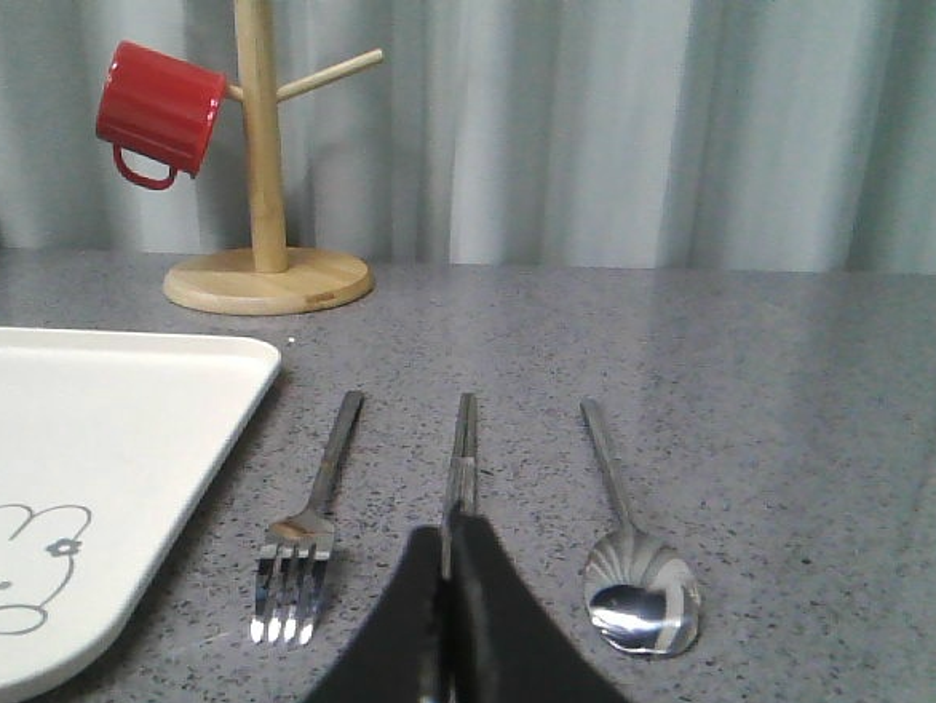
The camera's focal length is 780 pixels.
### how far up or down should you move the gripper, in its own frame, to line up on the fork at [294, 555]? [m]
Down 0.080 m.

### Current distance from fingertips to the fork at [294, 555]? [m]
About 0.157 m.

